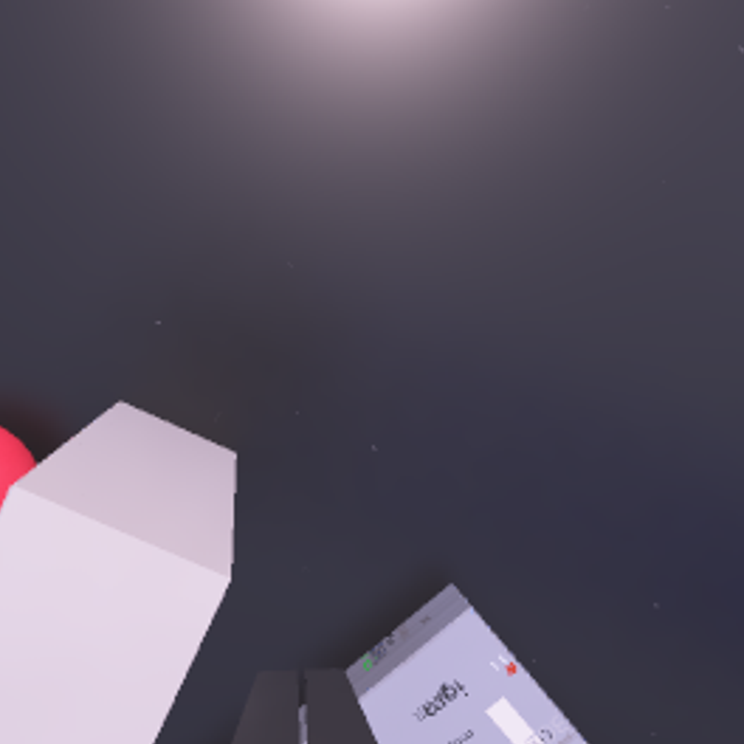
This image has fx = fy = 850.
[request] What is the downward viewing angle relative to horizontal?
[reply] 80 degrees
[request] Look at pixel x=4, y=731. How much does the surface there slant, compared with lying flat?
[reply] 0 degrees
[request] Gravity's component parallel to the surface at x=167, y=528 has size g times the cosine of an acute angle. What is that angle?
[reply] 0 degrees
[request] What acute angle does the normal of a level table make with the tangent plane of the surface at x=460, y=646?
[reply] 90 degrees
